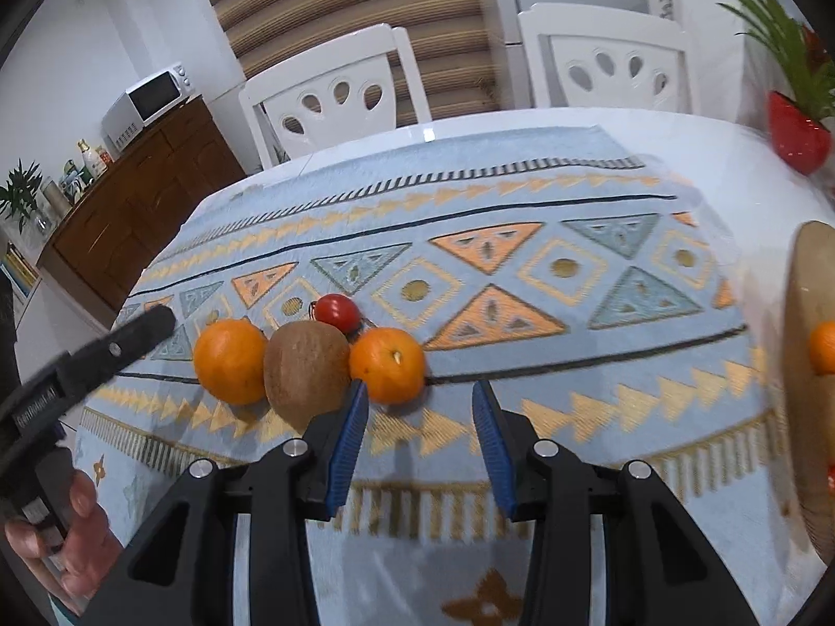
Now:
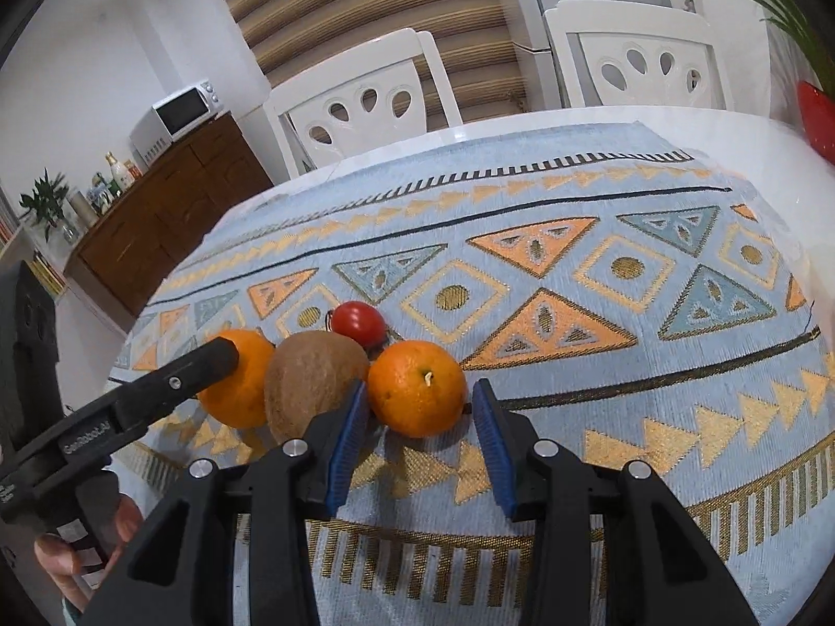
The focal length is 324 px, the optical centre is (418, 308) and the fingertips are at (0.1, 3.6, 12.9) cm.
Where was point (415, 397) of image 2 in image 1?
[387, 373]
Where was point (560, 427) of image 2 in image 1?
[502, 396]
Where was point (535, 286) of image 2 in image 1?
[485, 282]
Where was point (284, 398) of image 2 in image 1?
[283, 375]
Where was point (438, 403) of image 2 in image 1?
[405, 377]
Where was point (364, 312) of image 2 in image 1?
[342, 303]
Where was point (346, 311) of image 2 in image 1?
[327, 302]
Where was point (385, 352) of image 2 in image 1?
[361, 337]
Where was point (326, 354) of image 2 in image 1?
[315, 339]
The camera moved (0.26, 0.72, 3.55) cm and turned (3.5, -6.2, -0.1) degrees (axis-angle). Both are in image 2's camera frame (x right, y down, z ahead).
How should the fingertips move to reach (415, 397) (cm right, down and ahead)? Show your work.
Match in image 1: (387, 373)
Lens distortion: small
Without the rotation = (387, 373) rotated by (-3.5, 6.2, 0.1) degrees = (422, 394)
Shift in x = 422 − 415 = 7 px, too small to triangulate
Estimated depth ≈ 11.5 cm
Right of the camera = (x − centre x) × depth / focal length = (415 − 418) × 11.5 / 324 = -0.1 cm
Down from the camera = (y − centre y) × depth / focal length = (397 − 308) × 11.5 / 324 = 3.2 cm
From the fingertips = (right, down, depth) − fingertips = (-0.1, 3.2, 11.5) − (0.1, 3.6, 12.9) = (-0.2, -0.4, -1.4) cm
Would the fingertips close on that exact spot? yes
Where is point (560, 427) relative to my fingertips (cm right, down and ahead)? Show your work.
Match in image 1: (502, 396)
Lens distortion: too large to triangulate
Estimated depth ≈ 11.7 cm
Right of the camera ≈ 5.8 cm
Down from the camera ≈ 4.9 cm
From the fingertips = (right, down, depth) − fingertips = (5.8, 4.9, 11.7) − (0.1, 3.6, 12.9) = (5.7, 1.3, -1.2) cm
Would the fingertips close on that exact spot? no
